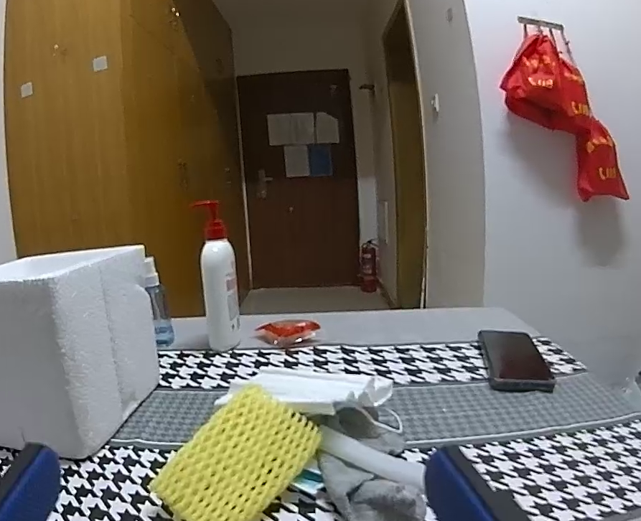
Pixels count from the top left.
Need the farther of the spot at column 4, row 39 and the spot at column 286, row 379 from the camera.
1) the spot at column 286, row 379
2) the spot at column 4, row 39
2) the spot at column 4, row 39
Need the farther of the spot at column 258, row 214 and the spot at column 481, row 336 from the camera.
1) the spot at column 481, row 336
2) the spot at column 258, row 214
2) the spot at column 258, row 214
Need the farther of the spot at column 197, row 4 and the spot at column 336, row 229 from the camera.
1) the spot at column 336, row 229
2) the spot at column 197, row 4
1) the spot at column 336, row 229
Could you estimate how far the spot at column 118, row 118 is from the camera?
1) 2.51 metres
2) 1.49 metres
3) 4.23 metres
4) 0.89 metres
2) 1.49 metres
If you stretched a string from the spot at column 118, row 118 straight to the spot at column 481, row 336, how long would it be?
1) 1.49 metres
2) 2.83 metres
1) 1.49 metres
